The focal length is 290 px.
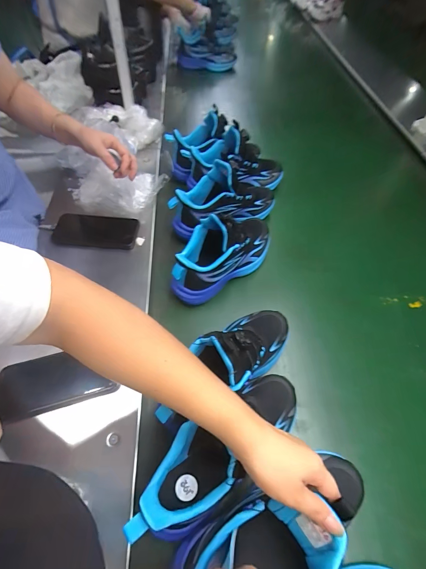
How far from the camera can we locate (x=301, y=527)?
0.282 metres

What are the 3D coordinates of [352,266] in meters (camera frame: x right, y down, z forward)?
(0.310, -0.041, 0.640)

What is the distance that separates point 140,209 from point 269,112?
2.363 feet

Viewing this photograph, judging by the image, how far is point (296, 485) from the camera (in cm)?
24.3

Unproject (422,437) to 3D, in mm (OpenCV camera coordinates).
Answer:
(321, 233, 440)

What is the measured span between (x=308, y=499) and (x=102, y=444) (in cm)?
27.4

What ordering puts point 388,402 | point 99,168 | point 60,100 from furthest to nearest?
point 60,100 > point 99,168 > point 388,402

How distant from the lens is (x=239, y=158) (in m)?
0.648

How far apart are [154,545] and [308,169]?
1292 mm

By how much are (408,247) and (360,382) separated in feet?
1.632

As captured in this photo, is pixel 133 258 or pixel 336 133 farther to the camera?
pixel 336 133

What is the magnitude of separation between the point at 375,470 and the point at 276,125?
1.081 meters

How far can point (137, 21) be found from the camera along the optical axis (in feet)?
3.538

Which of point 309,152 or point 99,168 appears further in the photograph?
point 309,152

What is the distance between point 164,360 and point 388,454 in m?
0.403

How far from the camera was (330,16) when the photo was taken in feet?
6.408

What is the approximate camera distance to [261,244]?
588 millimetres

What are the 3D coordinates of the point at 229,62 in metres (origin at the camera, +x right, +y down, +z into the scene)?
(0.072, -0.969, 1.260)

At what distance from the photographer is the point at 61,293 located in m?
0.207

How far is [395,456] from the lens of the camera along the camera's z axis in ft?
1.387

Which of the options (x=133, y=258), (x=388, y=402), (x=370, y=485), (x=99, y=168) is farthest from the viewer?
(x=99, y=168)

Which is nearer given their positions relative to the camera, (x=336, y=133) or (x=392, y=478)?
(x=392, y=478)

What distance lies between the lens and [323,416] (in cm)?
44.6
